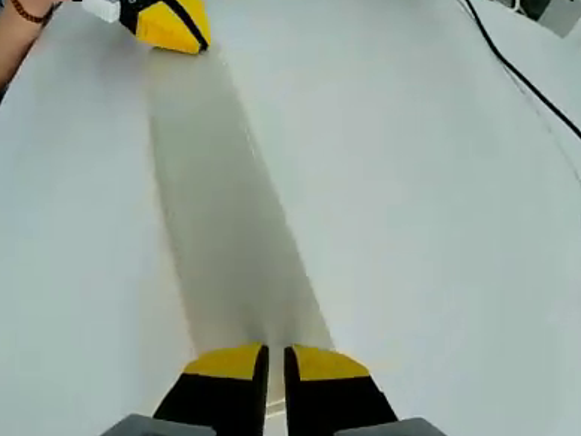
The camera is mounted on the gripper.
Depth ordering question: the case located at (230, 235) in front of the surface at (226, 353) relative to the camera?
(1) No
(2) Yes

(1)

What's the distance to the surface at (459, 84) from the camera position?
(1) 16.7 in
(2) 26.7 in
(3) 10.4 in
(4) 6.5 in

(3)

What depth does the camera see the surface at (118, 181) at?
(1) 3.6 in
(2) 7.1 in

(2)

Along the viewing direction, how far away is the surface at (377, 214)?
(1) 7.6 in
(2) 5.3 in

(1)

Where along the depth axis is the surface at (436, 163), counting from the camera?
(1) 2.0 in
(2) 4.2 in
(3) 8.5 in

(3)

